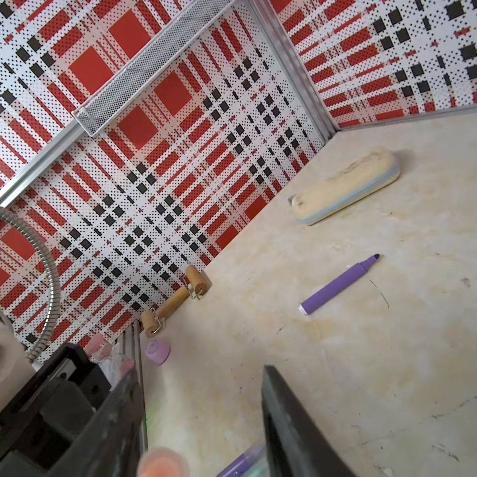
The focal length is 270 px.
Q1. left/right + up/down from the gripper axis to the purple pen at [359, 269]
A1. Right: 20.5 centimetres and down: 10.7 centimetres.

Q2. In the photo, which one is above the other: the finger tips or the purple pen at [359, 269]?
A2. The purple pen at [359, 269].

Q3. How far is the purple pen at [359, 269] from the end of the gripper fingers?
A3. 33.0 centimetres.

